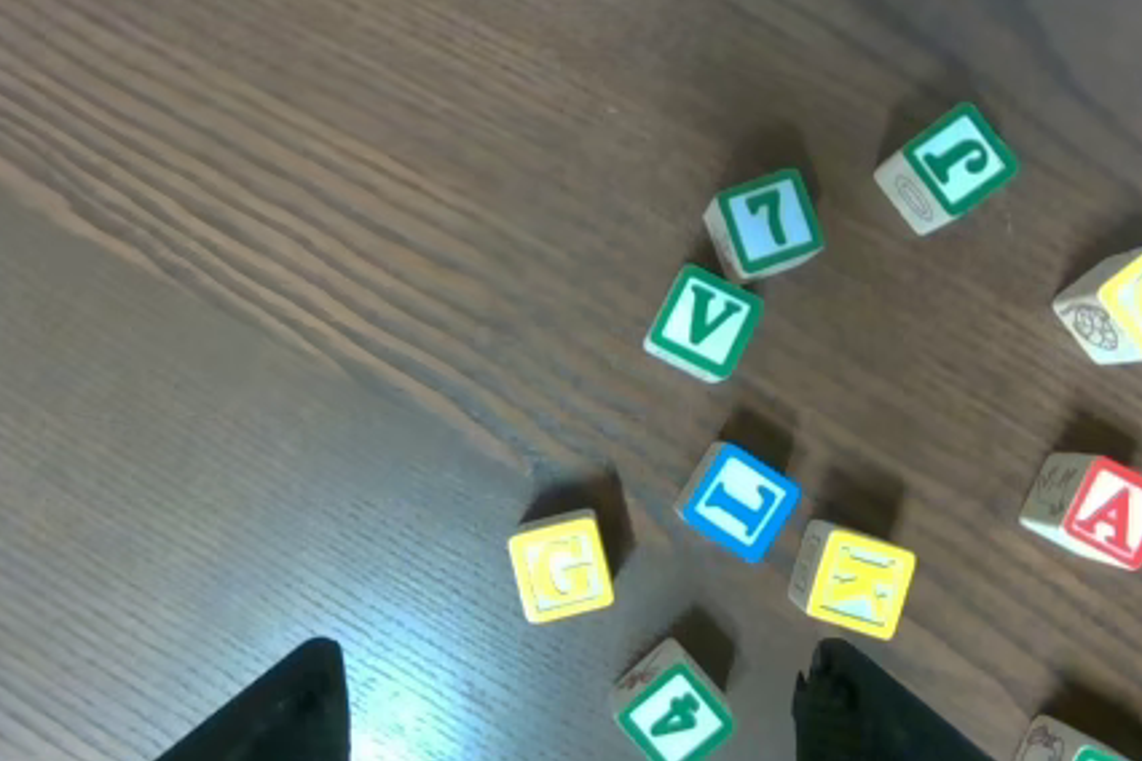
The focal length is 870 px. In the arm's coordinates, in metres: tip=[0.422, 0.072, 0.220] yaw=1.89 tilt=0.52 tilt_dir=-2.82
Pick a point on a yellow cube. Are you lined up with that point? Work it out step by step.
Yellow cube: at (556, 542)
Going straight down, the gripper lands at: (563, 521)
Offset right in the picture: about -0.003 m
Offset up in the picture: about -0.006 m
Picture right, in the arm's axes = (cos(yaw), sin(yaw)) = (cos(1.89), sin(1.89)) = (-0.314, 0.949)
Picture up, in the arm's axes = (-sin(yaw), cos(yaw)) = (-0.949, -0.314)
Move = offset right * picture right + offset up * picture up = -0.003 * (-0.314, 0.949) + (-0.006) * (-0.949, -0.314) = (0.007, -0.001) m
New position = tip + move = (0.422, 0.072) + (0.007, -0.001) = (0.429, 0.071) m
Length of the move = sqrt(0.007^2 + (-0.001)^2) = 0.007 m
Lined up (within 0.02 m)? 0.007 < 0.02, so yes
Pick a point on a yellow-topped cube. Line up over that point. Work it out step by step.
Yellow-topped cube: at (1135, 304)
Going straight down, the gripper lands at: (563, 521)
Offset right in the picture: about 0.191 m
Offset up in the picture: about 0.074 m
Picture right, in the arm's axes = (cos(yaw), sin(yaw)) = (cos(1.89), sin(1.89)) = (-0.314, 0.949)
Picture up, in the arm's axes = (-sin(yaw), cos(yaw)) = (-0.949, -0.314)
Move = offset right * picture right + offset up * picture up = 0.191 * (-0.314, 0.949) + 0.074 * (-0.949, -0.314) = (-0.130, 0.158) m
New position = tip + move = (0.422, 0.072) + (-0.130, 0.158) = (0.292, 0.230) m
Length of the move = sqrt((-0.130)^2 + 0.158^2) = 0.205 m
Lined up already (within 0.02 m)? 0.205 >= 0.02, so no
